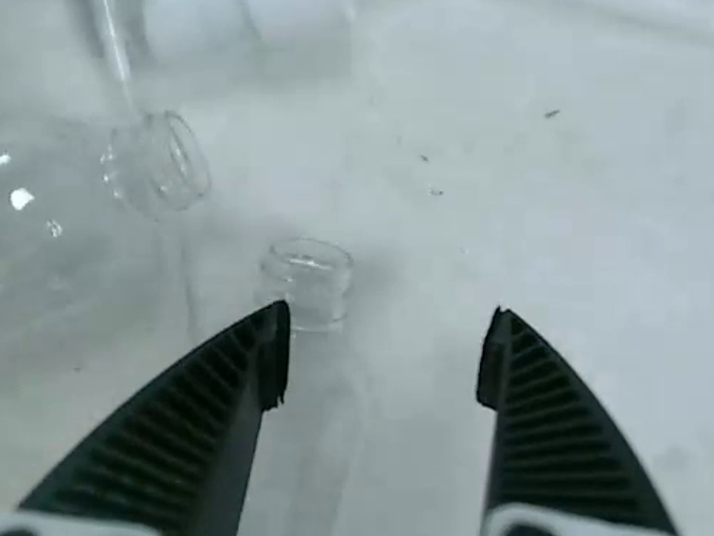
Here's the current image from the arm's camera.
What's the front-to-back distance from pixel (354, 88) to pixel (404, 459), relative to the camera? Answer: 35 mm
Checking: how far is pixel (214, 171) from my camera right now? Answer: 151 mm
Along the viewing direction, how far away is pixel (708, 109)? Answer: 149 mm
Distance from camera: which is greater, pixel (55, 95) or pixel (295, 355)? Answer: pixel (295, 355)
How far is pixel (335, 111) from where the picture was taken? Answer: 146 mm
If I drew a straight line from pixel (295, 355) to pixel (354, 88), how long would it be? Answer: 69 mm
